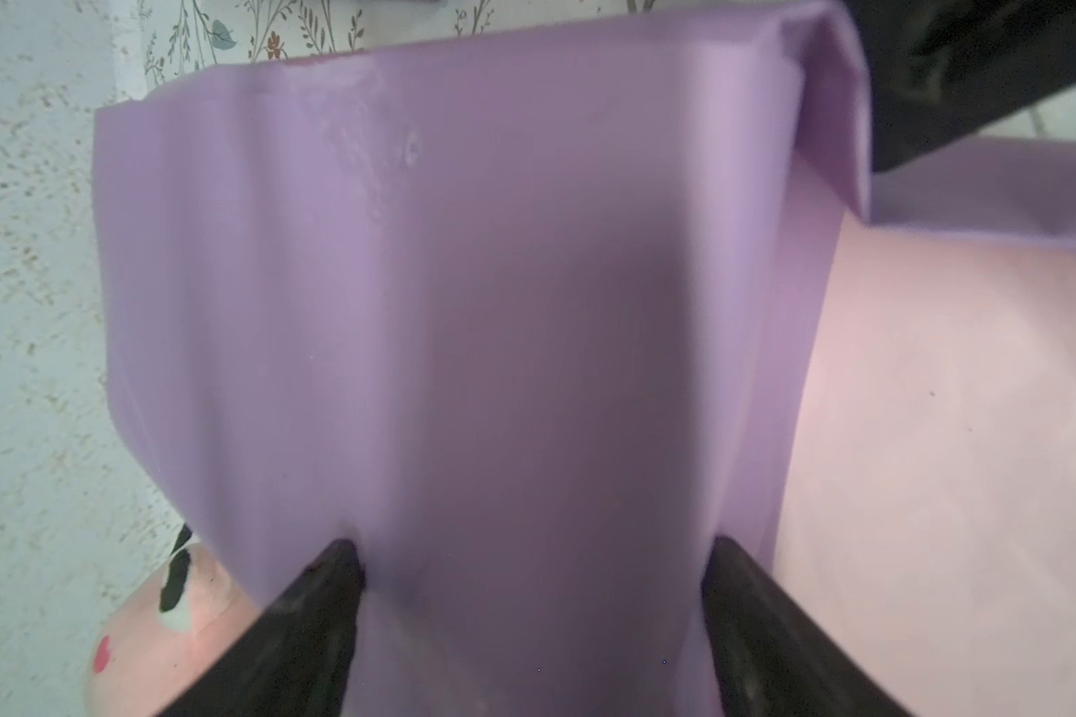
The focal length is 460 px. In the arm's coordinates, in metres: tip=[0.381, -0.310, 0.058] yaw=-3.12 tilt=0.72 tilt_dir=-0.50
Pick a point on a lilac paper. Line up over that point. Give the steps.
Lilac paper: pixel (372, 323)
Spot straight below the gripper: (645, 461)
Gap right in the image ≈ -0.020 m
Gap up in the image ≈ 0.047 m
Image right, in the arm's axes = (cos(yaw), sin(yaw)) = (cos(-3.12), sin(-3.12)) = (-1.000, -0.022)
Image up, in the arm's axes = (-sin(yaw), cos(yaw)) = (0.022, -1.000)
Move = gap right × image right + gap up × image up = -0.020 × (-1.000, -0.022) + 0.047 × (0.022, -1.000) = (0.021, -0.047) m
New position = tip + move = (0.381, -0.310) + (0.021, -0.047) = (0.402, -0.357) m
Distance to move = √(0.021² + (-0.047)²) = 0.051 m
Lined up before moving (within 0.02 m)? 0.051 ≥ 0.02, so no
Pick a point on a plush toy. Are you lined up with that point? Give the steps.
Plush toy: pixel (188, 612)
Spot straight below the gripper: (645, 461)
Gap right in the image ≈ -0.210 m
Gap up in the image ≈ -0.111 m
Image right, in the arm's axes = (cos(yaw), sin(yaw)) = (cos(-3.12), sin(-3.12)) = (-1.000, -0.022)
Image up, in the arm's axes = (-sin(yaw), cos(yaw)) = (0.022, -1.000)
Move = gap right × image right + gap up × image up = -0.210 × (-1.000, -0.022) + (-0.111) × (0.022, -1.000) = (0.208, 0.116) m
New position = tip + move = (0.381, -0.310) + (0.208, 0.116) = (0.589, -0.194) m
Distance to move = √(0.208² + 0.116²) = 0.238 m
Lined up (within 0.02 m)? 0.238 ≥ 0.02, so no
